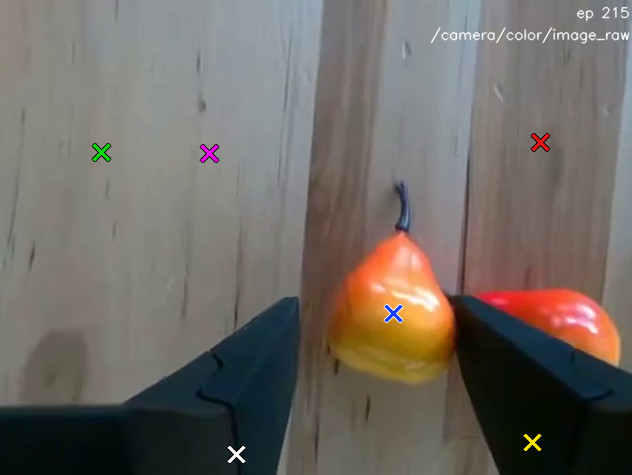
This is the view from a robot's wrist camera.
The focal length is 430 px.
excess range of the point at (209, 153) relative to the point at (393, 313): 1in
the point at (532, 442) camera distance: 3in
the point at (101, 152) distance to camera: 5in
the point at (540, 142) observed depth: 5in
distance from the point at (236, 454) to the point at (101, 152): 4in
